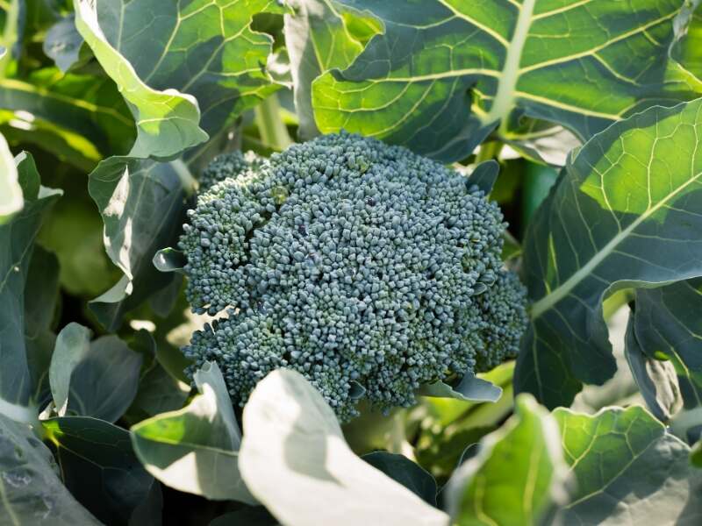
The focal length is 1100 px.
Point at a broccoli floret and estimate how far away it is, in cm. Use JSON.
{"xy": [348, 272], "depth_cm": 48.2}
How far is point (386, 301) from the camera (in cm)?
48.2
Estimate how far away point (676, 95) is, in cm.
52.9
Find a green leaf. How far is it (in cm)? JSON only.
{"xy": [136, 227], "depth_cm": 51.4}
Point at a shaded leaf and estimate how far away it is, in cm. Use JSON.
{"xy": [196, 443], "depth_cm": 42.3}
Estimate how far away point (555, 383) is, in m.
0.546
